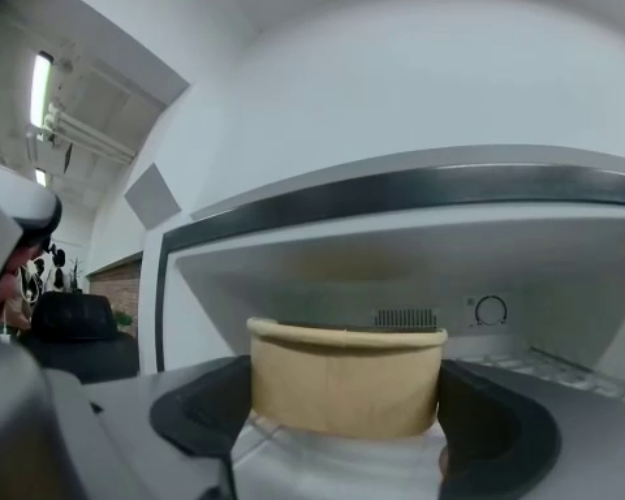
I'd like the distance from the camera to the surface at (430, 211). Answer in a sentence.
I'd say 79 mm.
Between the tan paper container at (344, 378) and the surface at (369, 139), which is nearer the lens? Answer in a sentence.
The tan paper container at (344, 378) is nearer the lens.
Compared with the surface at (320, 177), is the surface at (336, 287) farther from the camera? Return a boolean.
false
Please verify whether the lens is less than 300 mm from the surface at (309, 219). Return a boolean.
true
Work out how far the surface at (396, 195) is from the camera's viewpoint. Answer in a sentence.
It's 87 mm away.
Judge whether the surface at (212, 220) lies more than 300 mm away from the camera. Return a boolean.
false
